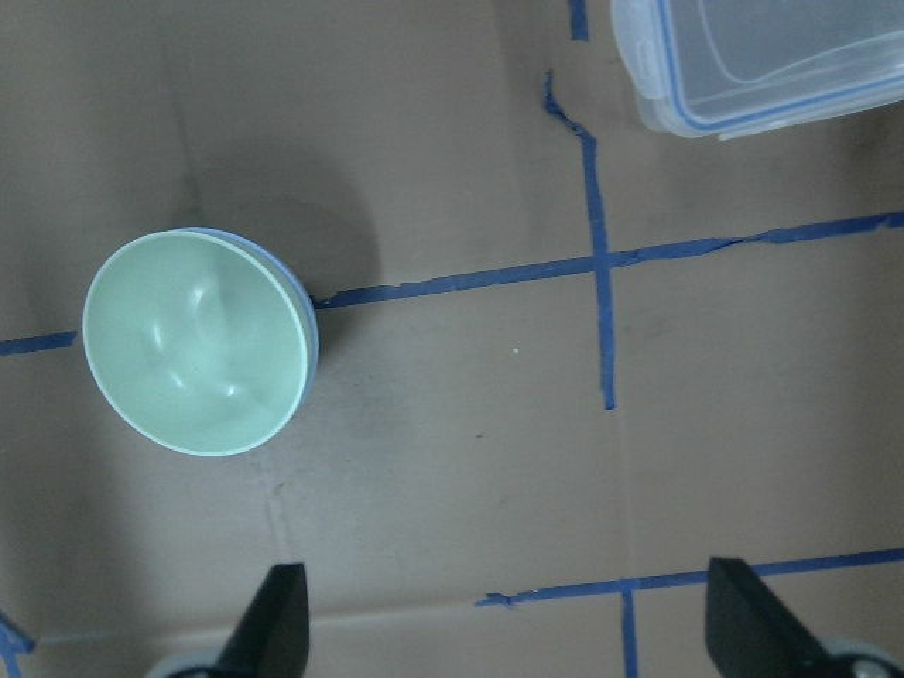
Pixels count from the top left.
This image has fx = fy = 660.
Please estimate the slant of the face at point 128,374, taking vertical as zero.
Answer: 24°
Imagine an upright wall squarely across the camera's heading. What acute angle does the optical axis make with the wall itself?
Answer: 14°
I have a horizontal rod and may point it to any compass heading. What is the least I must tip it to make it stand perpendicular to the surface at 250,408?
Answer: 28°
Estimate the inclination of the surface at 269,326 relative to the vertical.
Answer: 73°
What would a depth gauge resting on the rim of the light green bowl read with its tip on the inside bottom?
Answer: 6.2 centimeters
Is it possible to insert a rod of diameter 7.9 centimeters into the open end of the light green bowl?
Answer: yes
